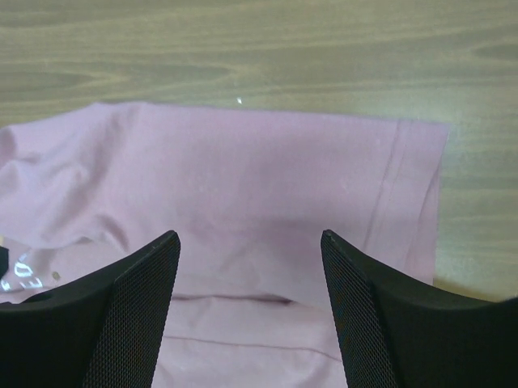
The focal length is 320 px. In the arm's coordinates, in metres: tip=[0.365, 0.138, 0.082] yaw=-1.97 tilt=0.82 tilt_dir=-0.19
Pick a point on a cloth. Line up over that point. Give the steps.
Cloth: pixel (259, 186)
Spot straight below the gripper: (273, 217)
Offset right in the picture ≈ -0.010 m
Offset up in the picture ≈ 0.021 m
Picture right, in the arm's axes = (cos(yaw), sin(yaw)) = (cos(-1.97), sin(-1.97)) = (-0.389, -0.921)
Picture up, in the arm's axes = (-sin(yaw), cos(yaw)) = (0.921, -0.389)
Move = offset right * picture right + offset up * picture up = -0.010 * (-0.389, -0.921) + 0.021 * (0.921, -0.389) = (0.023, 0.001) m
New position = tip + move = (0.365, 0.138) + (0.023, 0.001) = (0.388, 0.139) m
Distance to move = sqrt(0.023^2 + 0.001^2) = 0.023 m
Lined up to begin with (within 0.02 m)? 0.023 >= 0.02, so no
